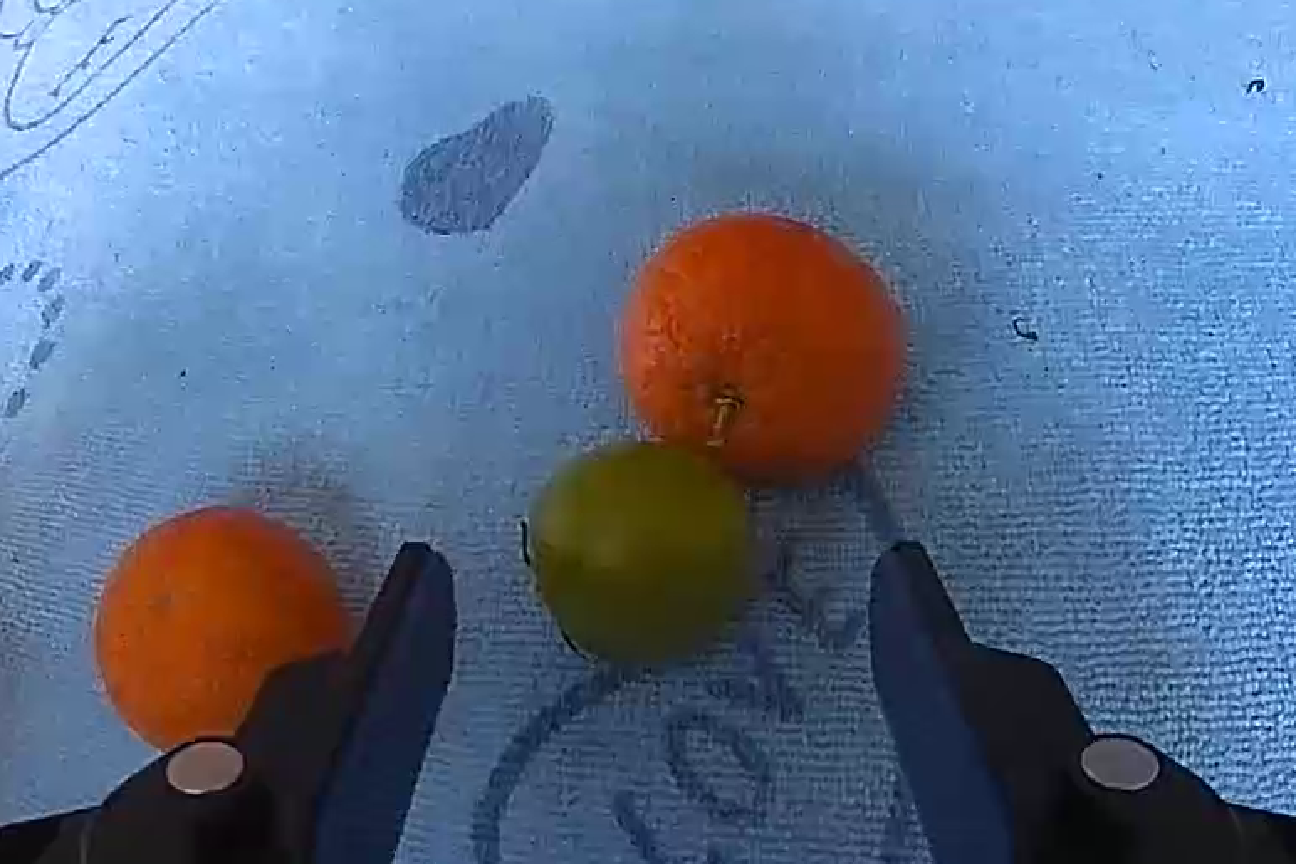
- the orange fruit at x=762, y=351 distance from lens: 13.1 centimeters
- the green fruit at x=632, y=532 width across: 2.8 centimeters
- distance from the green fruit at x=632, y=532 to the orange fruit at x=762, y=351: 2.8 centimeters
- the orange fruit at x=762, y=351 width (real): 3.9 centimeters
